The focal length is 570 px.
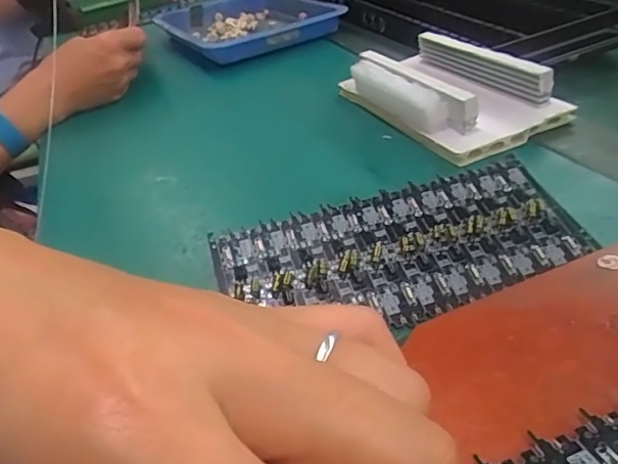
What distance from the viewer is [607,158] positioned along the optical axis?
0.324 m

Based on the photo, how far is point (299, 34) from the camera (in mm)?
616

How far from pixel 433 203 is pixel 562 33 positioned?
26.8 centimetres

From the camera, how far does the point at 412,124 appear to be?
39.1 cm

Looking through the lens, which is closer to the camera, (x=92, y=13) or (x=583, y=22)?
(x=583, y=22)

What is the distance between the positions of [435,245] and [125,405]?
0.199 m

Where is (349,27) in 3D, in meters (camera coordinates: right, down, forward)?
(0.046, -0.233, 0.649)

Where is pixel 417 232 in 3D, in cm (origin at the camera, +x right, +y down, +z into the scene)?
(5.2, 0.0, 27.2)

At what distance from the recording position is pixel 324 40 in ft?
2.059

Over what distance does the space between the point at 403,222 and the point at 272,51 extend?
38.8 cm

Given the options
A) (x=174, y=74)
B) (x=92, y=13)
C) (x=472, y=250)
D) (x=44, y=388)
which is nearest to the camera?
(x=44, y=388)

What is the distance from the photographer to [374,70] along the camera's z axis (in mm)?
418

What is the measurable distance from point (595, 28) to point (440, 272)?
32.0 centimetres

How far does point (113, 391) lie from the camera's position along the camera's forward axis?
0.089 m

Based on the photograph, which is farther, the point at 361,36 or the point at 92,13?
the point at 92,13

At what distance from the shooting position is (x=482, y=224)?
0.885 ft

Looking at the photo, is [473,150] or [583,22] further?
[583,22]

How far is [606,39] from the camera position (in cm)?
45.1

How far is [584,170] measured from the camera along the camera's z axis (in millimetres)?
316

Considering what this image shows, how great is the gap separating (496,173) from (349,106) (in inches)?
7.81

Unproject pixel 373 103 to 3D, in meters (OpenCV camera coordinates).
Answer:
(0.049, -0.097, 0.430)

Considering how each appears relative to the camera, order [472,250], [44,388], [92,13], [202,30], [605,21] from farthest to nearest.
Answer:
[92,13] > [202,30] > [605,21] > [472,250] > [44,388]

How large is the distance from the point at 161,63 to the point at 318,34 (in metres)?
0.181
